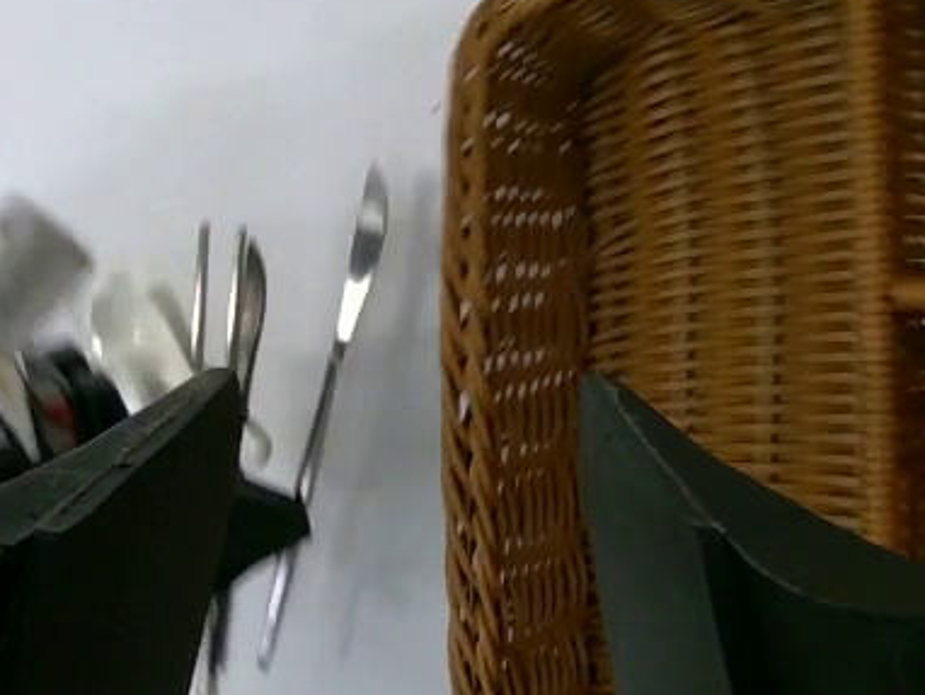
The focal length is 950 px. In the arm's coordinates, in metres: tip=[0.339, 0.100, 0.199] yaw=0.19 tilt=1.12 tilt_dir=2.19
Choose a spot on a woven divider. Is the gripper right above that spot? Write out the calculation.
Woven divider: pixel (715, 151)
Going straight down, the gripper lands at: (815, 372)
Gap right in the image ≈ -0.028 m
Gap up in the image ≈ 0.068 m
Image right, in the arm's axes = (cos(yaw), sin(yaw)) = (cos(0.19), sin(0.19)) = (0.982, 0.189)
Image up, in the arm's axes = (-sin(yaw), cos(yaw)) = (-0.189, 0.982)
Move = gap right × image right + gap up × image up = -0.028 × (0.982, 0.189) + 0.068 × (-0.189, 0.982) = (-0.040, 0.061) m
Target = tip + move = (0.339, 0.100) + (-0.040, 0.061) = (0.299, 0.161) m
Distance to move = √((-0.040)² + 0.061²) = 0.073 m
Lined up (within 0.02 m)? 0.073 ≥ 0.02, so no
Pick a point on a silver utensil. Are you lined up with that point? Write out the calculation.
Silver utensil: pixel (369, 231)
Going straight down, the gripper lands at: (815, 372)
Gap right in the image ≈ -0.189 m
Gap up in the image ≈ 0.058 m
Image right, in the arm's axes = (cos(yaw), sin(yaw)) = (cos(0.19), sin(0.19)) = (0.982, 0.189)
Image up, in the arm's axes = (-sin(yaw), cos(yaw)) = (-0.189, 0.982)
Move = gap right × image right + gap up × image up = -0.189 × (0.982, 0.189) + 0.058 × (-0.189, 0.982) = (-0.197, 0.021) m
Target = tip + move = (0.339, 0.100) + (-0.197, 0.021) = (0.142, 0.121) m
Distance to move = √((-0.197)² + 0.021²) = 0.198 m
Lined up (within 0.02 m)? 0.198 ≥ 0.02, so no
